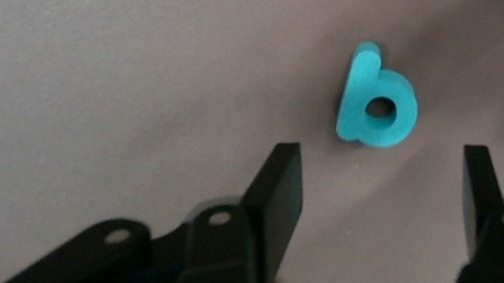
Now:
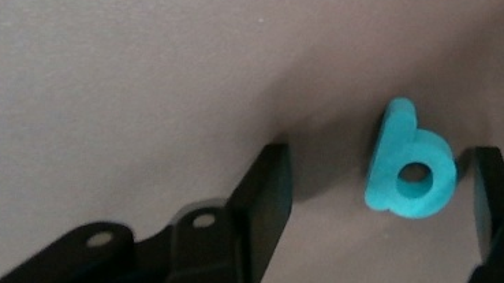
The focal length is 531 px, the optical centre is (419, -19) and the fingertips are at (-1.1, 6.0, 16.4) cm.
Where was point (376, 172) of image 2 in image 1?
[346, 107]
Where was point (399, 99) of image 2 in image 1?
[366, 42]
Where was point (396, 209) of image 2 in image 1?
[365, 140]
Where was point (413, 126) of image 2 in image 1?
[377, 66]
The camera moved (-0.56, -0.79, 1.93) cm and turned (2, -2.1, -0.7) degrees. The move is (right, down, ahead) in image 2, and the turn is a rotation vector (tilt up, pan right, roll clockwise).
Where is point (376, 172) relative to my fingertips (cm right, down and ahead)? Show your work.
In image 1: (346, 107)
Lens distortion: small
Corrected for the turn = (346, 107) rotated by (-2, 2.1, 0.7) degrees = (364, 125)
Parallax in y = 125 − 172 = -47 px
Pixels from centre = 125 − (-19) = 144 px
Depth = (focal length × move down − pixels from centre × move ahead) ÷ parallax = (531 × (-0.79) − 144 × 1.93) ÷ (-47) = (-419.49 − 277.92) ÷ (-47) = -697.41 ÷ (-47) = 14.8 cm
Right of the camera = (x − centre x) × depth ÷ focal length = (376 − 419) × 14.8 ÷ 531 = -1.2 cm
Down from the camera = (y − centre y) × depth ÷ focal length = (172 − (-19)) × 14.8 ÷ 531 = 5.3 cm
Offset = (right, down, depth) − fingertips = (-1.2, 5.3, 14.8) − (-1.1, 6.0, 16.4) = (-0.1, -0.7, -1.6) cm
Would closing now pinch that exact spot? yes
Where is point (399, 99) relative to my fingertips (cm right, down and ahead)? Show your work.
In image 1: (366, 42)
Lens distortion: small
Corrected for the turn = (366, 42) rotated by (-2, 2.1, 0.7) degrees = (385, 60)
Parallax in y = 60 − 99 = -39 px
Pixels from centre = 60 − (-19) = 79 px
Depth = (focal length × move down − pixels from centre × move ahead) ÷ parallax = (531 × (-0.79) − 79 × 1.93) ÷ (-39) = (-419.49 − 152.47) ÷ (-39) = -571.96 ÷ (-39) = 14.7 cm
Right of the camera = (x − centre x) × depth ÷ focal length = (399 − 419) × 14.7 ÷ 531 = -0.6 cm
Down from the camera = (y − centre y) × depth ÷ focal length = (99 − (-19)) × 14.7 ÷ 531 = 3.3 cm
Offset = (right, down, depth) − fingertips = (-0.6, 3.3, 14.7) − (-1.1, 6.0, 16.4) = (0.5, -2.7, -1.7) cm
Would closing now pinch that exact spot? no
